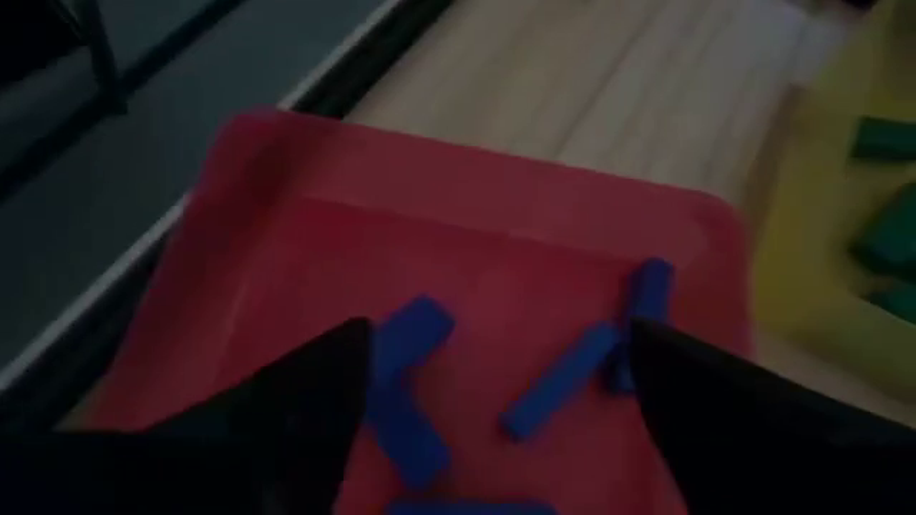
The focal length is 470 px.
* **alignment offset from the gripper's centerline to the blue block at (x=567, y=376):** 0.04 m to the right and 0.07 m down
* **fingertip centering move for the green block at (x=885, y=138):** 0.28 m to the right and 0.03 m up
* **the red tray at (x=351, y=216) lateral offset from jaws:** 0.08 m to the left
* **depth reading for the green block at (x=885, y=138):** 0.31 m
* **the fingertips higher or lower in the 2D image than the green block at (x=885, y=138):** lower
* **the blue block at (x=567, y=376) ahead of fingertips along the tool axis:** 0.10 m
